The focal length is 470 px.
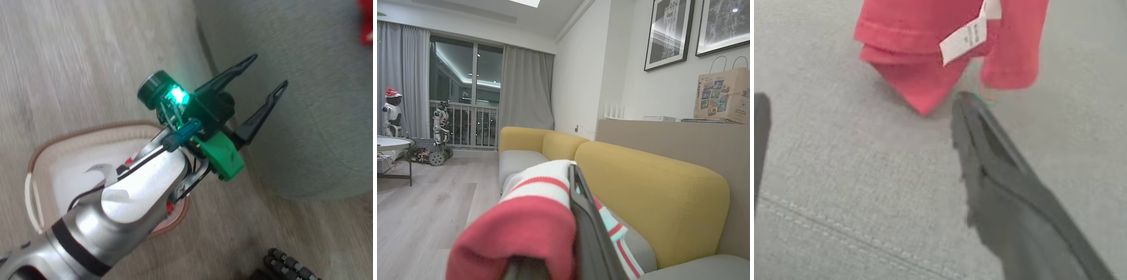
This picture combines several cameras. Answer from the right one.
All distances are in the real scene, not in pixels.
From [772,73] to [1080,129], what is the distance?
10.77 inches

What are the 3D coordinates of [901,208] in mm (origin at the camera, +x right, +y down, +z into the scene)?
(-27, 45, 332)

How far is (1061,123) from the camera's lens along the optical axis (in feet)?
1.411

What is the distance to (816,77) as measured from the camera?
0.400 meters

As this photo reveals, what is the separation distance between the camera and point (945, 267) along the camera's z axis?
0.319 metres

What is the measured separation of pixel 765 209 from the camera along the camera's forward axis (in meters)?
0.318

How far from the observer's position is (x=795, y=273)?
31.7cm

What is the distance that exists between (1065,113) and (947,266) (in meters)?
0.199

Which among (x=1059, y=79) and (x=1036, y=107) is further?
(x=1059, y=79)

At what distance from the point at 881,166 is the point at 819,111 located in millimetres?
72

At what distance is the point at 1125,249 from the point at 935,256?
13.1cm

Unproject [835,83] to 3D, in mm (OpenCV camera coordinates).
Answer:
(-92, -49, 400)

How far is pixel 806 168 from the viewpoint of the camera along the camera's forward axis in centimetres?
33.4

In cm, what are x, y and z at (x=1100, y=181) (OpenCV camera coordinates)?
(12.1, 2.9, 38.8)

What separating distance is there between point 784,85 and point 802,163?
0.086m

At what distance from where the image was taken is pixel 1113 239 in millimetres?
352

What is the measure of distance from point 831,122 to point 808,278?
0.114 meters

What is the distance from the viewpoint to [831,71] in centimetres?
41.2

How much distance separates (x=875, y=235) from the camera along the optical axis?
320mm
